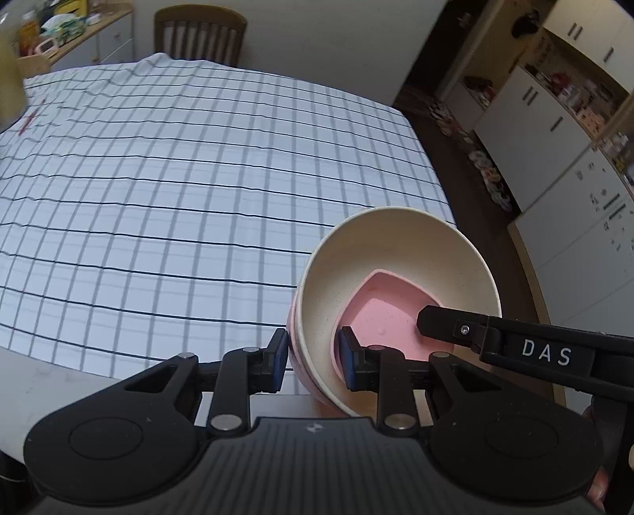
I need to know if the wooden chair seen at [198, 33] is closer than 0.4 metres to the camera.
No.
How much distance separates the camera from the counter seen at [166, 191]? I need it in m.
0.359 metres.
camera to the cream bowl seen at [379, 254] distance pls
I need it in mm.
160 millimetres.
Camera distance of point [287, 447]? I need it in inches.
2.1 inches.
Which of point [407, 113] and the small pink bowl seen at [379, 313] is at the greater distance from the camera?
Point [407, 113].
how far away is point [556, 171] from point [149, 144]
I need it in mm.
2191 millimetres.
